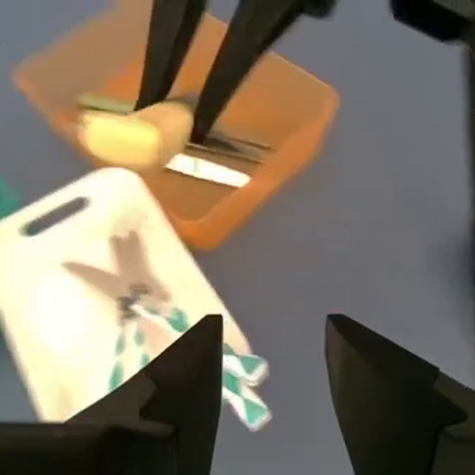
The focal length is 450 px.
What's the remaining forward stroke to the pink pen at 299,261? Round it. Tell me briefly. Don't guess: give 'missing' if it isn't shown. missing
